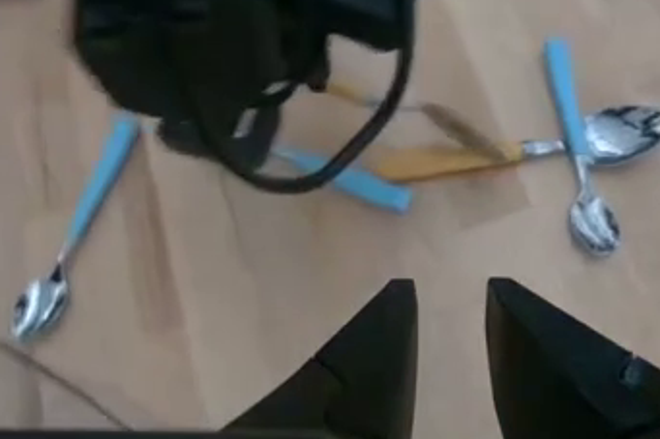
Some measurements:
(1) Moving sideways, through which edge could the light-blue plastic handle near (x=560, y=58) leave the frame after the shorter trip: right or left?
Solution: right
(2) If a cover slid in from the right edge of the image, would the blue-handled spoon near (x=43, y=300) be hidden after or before the silver-bowled spoon near (x=593, y=221)?
Solution: after
(3) If you scatter-plot the objects' pixel coordinates on matplotlib's default y-up axes without inverting them, which of the blue-handled spoon near (x=43, y=300) or the light-blue plastic handle is plotted higher?
Solution: the blue-handled spoon
(4) Which of the gripper's sides, left or right, faces away from the light-blue plastic handle from the wrist camera's view?
Solution: left
